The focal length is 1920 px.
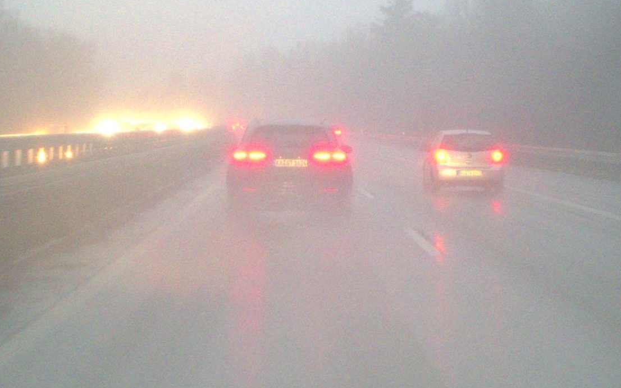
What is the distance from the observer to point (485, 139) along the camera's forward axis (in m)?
41.4

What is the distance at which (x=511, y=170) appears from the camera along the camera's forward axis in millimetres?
41413

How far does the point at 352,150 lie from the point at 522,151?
1507 cm

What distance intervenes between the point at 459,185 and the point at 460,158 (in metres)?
0.58

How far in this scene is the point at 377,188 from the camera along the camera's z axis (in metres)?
27.1

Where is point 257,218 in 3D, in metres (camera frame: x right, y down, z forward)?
(-0.74, 0.34, 26.98)

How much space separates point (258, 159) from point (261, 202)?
62cm

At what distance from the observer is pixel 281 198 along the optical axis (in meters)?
26.9

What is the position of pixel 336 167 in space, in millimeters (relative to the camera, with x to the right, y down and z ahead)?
(358, -378, 26978)

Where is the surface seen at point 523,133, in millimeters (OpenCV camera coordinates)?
(4585, -1299, 41461)

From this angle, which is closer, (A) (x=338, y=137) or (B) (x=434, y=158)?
(A) (x=338, y=137)

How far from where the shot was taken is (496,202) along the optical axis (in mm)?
41335

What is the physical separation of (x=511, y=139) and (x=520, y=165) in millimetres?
606

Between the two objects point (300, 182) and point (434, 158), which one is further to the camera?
point (434, 158)

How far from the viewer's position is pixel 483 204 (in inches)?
1626

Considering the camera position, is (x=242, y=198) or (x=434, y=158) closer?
(x=242, y=198)

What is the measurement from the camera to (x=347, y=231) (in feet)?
88.6

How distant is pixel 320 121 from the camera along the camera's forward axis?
2710cm

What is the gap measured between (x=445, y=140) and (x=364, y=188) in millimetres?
14545

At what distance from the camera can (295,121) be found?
88.7 ft

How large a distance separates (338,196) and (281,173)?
2.87 ft
